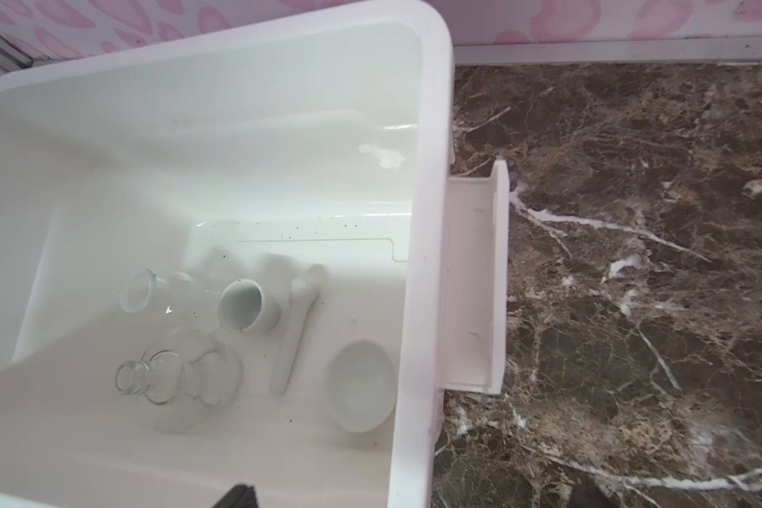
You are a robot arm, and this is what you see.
Vertical direction in the photo, the white bin @ <247, 151> to the white cup: down.
Centring the white bin @ <247, 151> horizontally in the photo means moving it to the right.
To get the pestle @ <304, 287> to the position of the white bin @ <247, 151>, move it in camera terms 1.1 in to the left, 3.7 in up and 2.0 in back.
